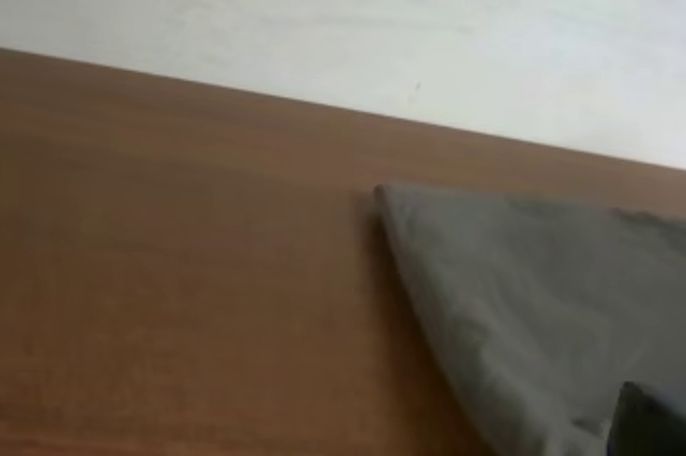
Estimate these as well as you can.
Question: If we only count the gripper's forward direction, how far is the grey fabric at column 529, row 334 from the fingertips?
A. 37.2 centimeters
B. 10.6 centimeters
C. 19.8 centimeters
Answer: C

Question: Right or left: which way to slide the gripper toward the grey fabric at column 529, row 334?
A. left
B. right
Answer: B

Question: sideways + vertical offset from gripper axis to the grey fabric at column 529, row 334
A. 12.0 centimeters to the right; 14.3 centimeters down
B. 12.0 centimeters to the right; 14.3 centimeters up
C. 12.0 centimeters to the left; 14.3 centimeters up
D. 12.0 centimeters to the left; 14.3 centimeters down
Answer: A

